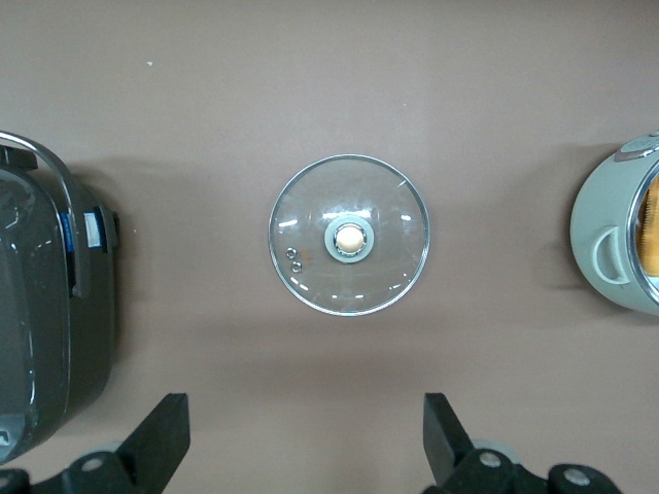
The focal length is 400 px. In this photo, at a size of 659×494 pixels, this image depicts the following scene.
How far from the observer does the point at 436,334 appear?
1.998 feet

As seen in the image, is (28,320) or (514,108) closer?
(28,320)

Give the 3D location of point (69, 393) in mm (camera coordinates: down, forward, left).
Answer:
(170, 473, 315)

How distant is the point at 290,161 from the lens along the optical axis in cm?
58.8

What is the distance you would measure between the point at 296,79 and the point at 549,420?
648mm

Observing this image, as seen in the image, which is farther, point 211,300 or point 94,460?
point 211,300

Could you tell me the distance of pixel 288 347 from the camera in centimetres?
60.9

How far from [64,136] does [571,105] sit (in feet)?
2.46

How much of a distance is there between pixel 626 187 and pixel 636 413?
0.38 metres

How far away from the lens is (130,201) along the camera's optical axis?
0.59 m

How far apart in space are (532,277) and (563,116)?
0.24 meters

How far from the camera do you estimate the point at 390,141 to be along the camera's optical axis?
58.7cm

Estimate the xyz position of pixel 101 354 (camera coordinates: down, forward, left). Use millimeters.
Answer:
(139, 535, 312)

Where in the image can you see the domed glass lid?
[349,235]

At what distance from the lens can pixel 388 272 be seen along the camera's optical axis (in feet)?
1.98

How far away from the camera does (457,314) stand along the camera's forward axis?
607mm

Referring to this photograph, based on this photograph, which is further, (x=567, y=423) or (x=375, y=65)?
(x=567, y=423)

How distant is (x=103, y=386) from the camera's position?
55.2 centimetres
